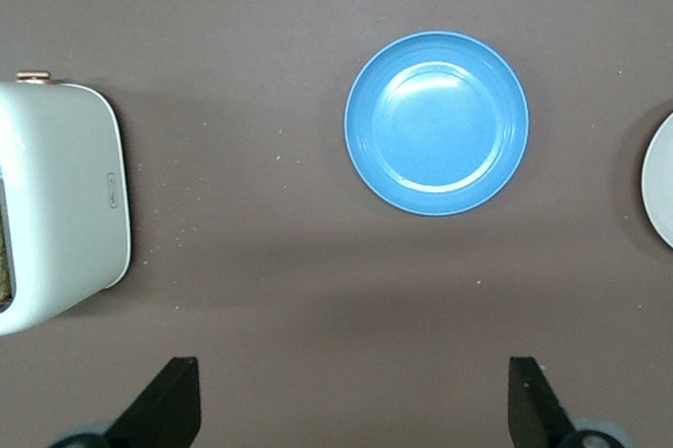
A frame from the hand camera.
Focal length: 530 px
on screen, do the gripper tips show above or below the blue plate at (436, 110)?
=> Below.
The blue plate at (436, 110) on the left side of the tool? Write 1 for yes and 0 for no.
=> 0
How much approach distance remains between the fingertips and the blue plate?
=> 42.8 centimeters.
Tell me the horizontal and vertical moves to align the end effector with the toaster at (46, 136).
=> 29.2 centimeters to the left; 6.6 centimeters up.
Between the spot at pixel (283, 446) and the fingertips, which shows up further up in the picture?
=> The fingertips.
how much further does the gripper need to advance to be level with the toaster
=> 30.1 centimeters.
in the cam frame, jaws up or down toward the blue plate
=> Up.
